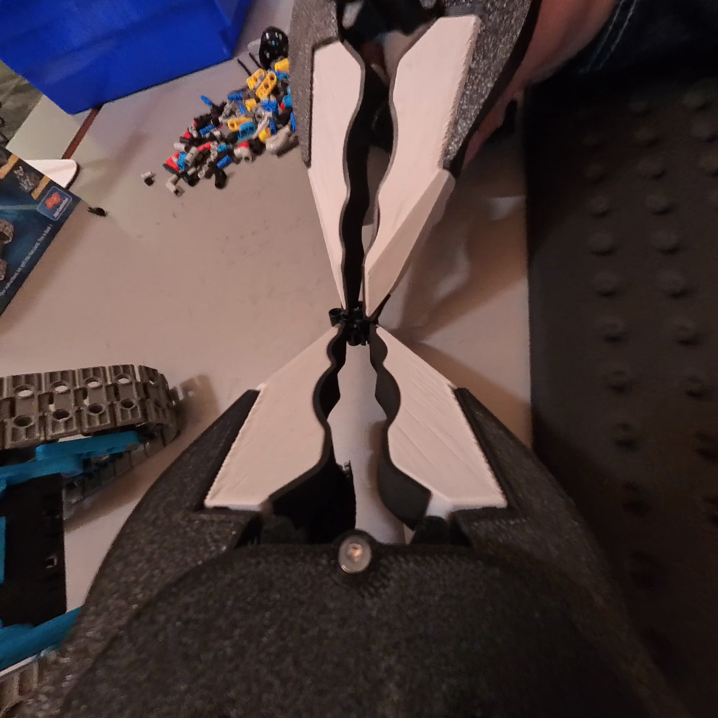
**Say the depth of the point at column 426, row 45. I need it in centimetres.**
10cm

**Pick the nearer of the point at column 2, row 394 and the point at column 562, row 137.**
the point at column 2, row 394

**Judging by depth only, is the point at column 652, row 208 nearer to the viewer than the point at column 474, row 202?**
yes

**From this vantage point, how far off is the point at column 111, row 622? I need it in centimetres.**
5cm

